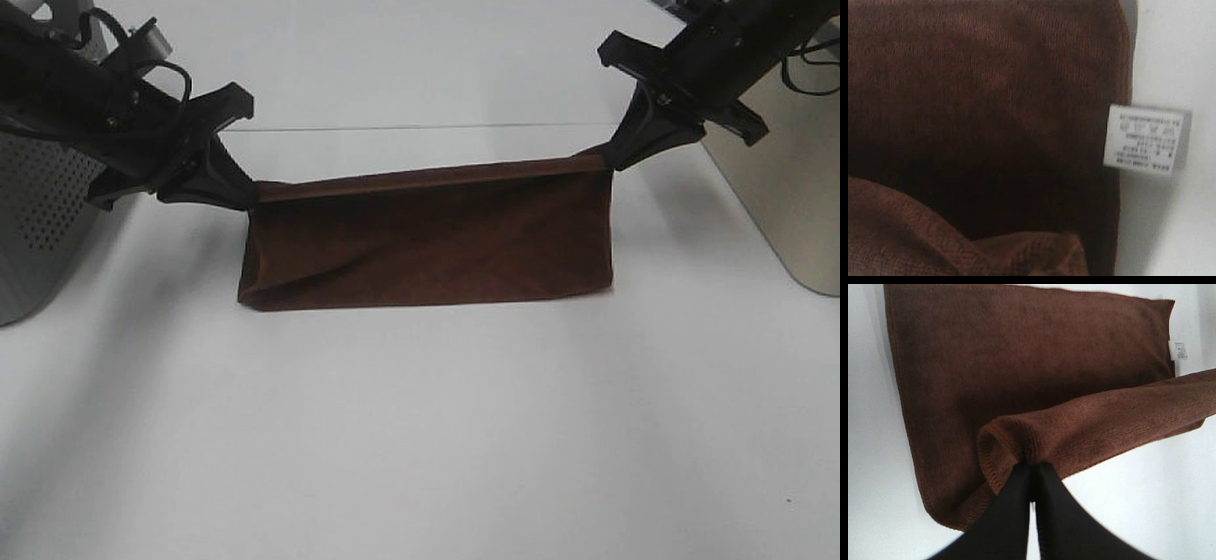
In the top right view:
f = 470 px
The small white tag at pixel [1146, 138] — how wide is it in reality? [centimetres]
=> 3.3 cm
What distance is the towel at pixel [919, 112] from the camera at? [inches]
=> 9.9 in
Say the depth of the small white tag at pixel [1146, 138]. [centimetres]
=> 20.5 cm
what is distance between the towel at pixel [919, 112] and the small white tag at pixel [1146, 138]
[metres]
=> 0.117 m
